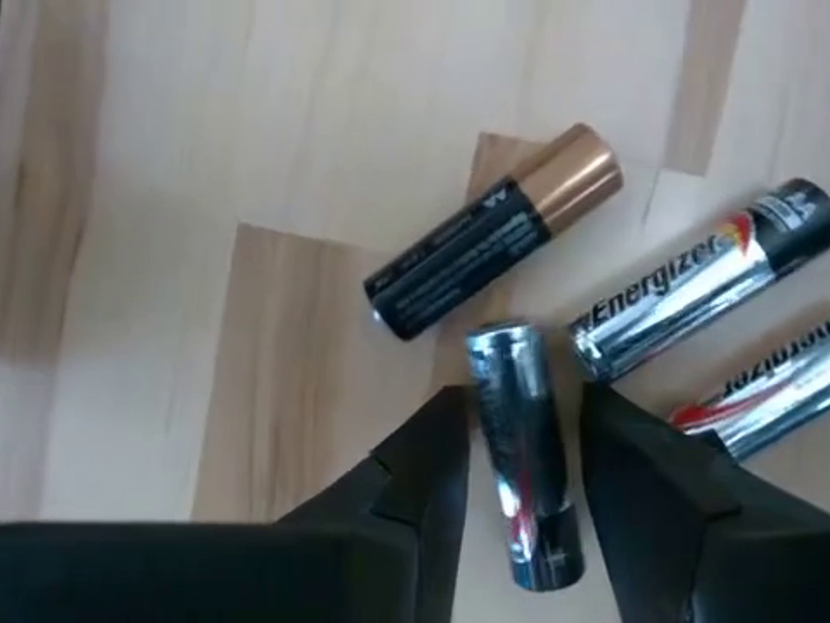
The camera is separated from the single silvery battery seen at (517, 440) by 9 centimeters.
